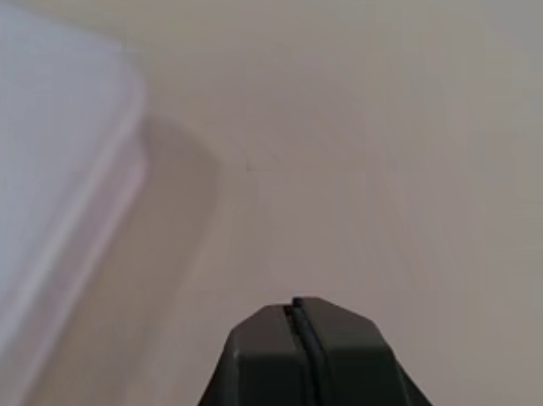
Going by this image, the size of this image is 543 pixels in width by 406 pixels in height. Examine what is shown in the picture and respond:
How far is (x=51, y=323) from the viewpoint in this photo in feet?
0.388

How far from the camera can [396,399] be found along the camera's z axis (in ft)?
0.223

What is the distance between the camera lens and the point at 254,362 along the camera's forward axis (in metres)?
0.072

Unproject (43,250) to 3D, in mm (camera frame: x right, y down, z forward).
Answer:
(-36, 8, 115)

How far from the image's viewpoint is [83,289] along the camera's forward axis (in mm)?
127

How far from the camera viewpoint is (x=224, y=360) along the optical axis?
76 mm

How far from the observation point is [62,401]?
0.114 meters

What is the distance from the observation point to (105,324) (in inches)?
4.88

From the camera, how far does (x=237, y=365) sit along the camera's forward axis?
7.1cm

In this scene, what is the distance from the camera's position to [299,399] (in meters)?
0.068
